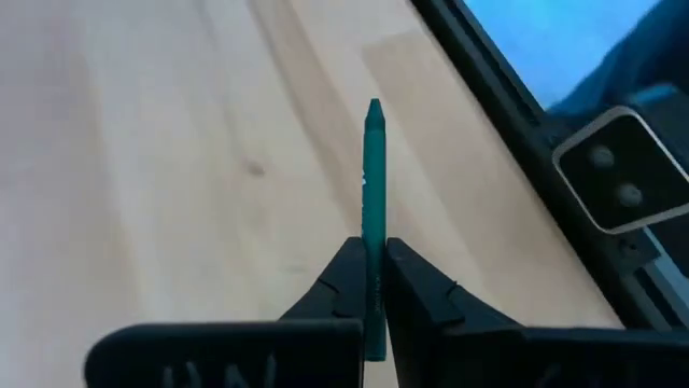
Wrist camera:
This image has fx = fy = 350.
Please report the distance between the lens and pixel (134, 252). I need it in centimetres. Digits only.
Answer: 15
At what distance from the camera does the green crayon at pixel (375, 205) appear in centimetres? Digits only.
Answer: 10
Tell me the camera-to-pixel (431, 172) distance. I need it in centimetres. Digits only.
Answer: 17
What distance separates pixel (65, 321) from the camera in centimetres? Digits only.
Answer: 14
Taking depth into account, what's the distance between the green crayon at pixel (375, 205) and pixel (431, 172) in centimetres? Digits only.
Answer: 8
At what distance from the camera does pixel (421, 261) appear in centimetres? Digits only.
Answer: 9
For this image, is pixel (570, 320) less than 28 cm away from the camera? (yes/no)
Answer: yes
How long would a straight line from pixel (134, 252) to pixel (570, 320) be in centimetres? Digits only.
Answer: 19
